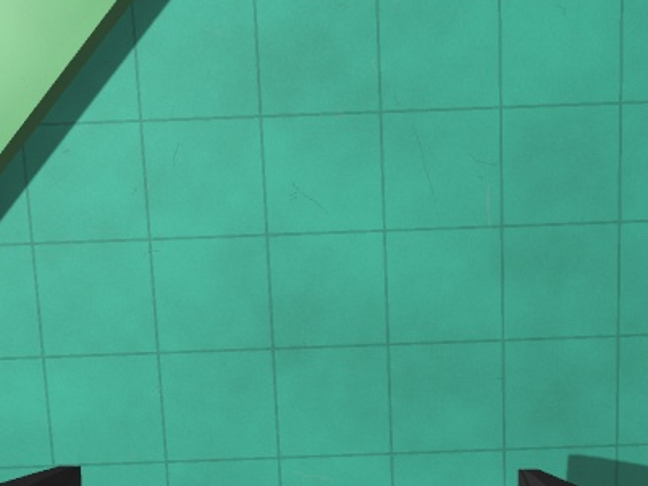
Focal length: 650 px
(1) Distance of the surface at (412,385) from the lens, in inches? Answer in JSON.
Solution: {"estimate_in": 9.6}
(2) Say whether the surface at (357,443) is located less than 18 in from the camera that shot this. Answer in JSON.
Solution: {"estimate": true}
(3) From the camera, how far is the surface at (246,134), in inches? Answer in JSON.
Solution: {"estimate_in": 9.2}
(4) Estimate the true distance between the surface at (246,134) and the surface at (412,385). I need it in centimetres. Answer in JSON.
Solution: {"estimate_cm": 11.1}
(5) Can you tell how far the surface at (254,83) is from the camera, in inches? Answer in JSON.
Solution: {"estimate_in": 9.0}
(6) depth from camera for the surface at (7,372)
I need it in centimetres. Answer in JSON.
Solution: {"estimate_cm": 25.1}
